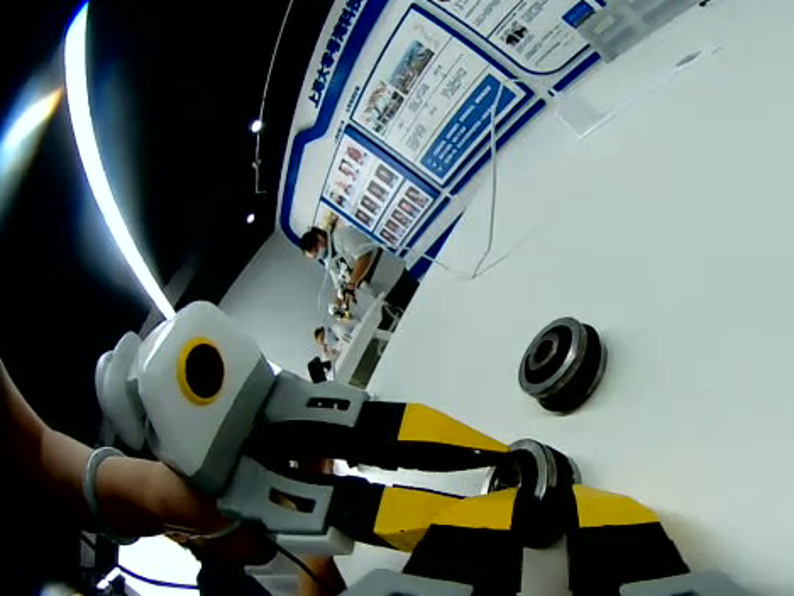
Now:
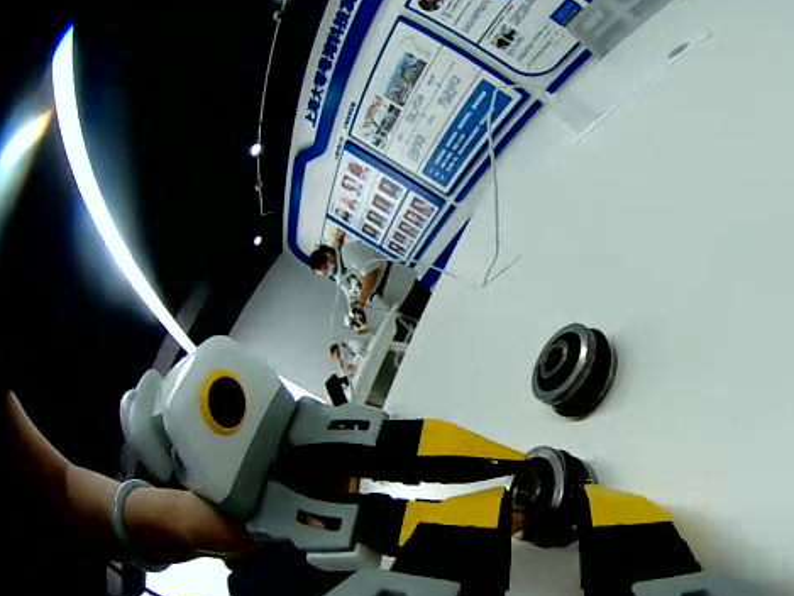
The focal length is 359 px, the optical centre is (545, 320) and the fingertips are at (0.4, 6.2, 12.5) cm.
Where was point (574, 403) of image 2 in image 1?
[561, 398]
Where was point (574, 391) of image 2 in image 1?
[562, 386]
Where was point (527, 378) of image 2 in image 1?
[514, 369]
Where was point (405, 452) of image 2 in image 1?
[384, 436]
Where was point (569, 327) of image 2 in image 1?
[561, 320]
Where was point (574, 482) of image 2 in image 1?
[560, 480]
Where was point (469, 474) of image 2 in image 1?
[450, 463]
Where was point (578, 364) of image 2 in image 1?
[567, 359]
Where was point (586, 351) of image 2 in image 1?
[577, 346]
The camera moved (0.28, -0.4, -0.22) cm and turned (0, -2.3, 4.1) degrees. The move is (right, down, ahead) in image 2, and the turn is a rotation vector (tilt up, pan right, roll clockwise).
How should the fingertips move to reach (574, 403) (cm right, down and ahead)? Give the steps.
Match in image 1: (561, 398)
Lens distortion: small
Corrected for the turn = (561, 398) rotated by (0, 2.3, -4.1) degrees = (581, 396)
Shift in x = 581 - 574 = 7 px, too small to triangulate
Depth by eye: about 15.8 cm
Right of the camera = (x - centre x) * depth / focal length = (574 - 545) * 15.8 / 359 = 1.3 cm
Down from the camera = (y - centre y) * depth / focal length = (403 - 320) * 15.8 / 359 = 3.7 cm
Offset = (right, down, depth) - fingertips = (1.3, 3.7, 15.8) - (0.4, 6.2, 12.5) = (0.9, -2.5, 3.3) cm
Between the fingers? no
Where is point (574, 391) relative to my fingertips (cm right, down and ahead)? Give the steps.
Match in image 1: (562, 386)
Lens distortion: small
Corrected for the turn = (562, 386) rotated by (0, 2.3, -4.1) degrees = (581, 384)
Shift in x = 581 - 574 = 7 px, too small to triangulate
Depth by eye: about 15.4 cm
Right of the camera = (x - centre x) * depth / focal length = (574 - 545) * 15.4 / 359 = 1.2 cm
Down from the camera = (y - centre y) * depth / focal length = (391 - 320) * 15.4 / 359 = 3.0 cm
Offset = (right, down, depth) - fingertips = (1.2, 3.0, 15.4) - (0.4, 6.2, 12.5) = (0.8, -3.2, 2.9) cm
Between the fingers? no
